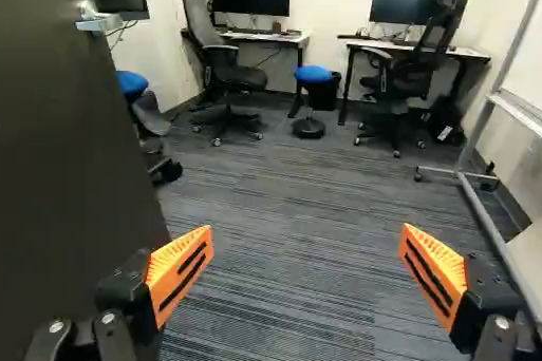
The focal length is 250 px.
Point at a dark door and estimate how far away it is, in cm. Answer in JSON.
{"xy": [37, 152], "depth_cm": 44.3}
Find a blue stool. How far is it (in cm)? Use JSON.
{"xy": [312, 77], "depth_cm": 203.6}
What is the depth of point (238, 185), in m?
1.73
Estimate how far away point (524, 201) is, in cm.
150.3
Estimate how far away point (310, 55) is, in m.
2.87
